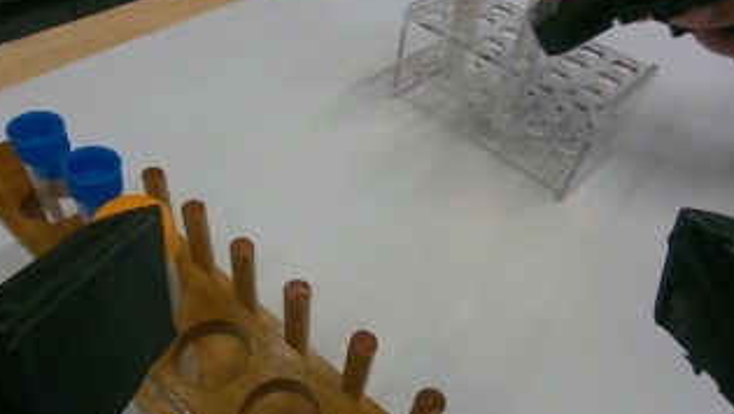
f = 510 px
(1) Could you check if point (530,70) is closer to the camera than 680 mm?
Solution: yes
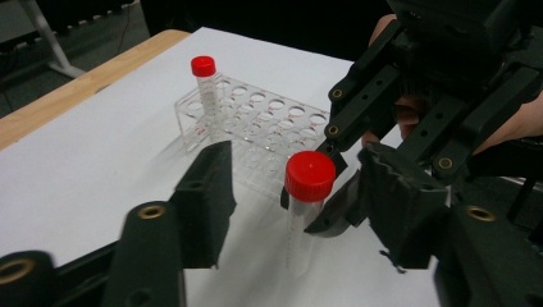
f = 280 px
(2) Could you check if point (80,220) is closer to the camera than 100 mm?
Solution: no
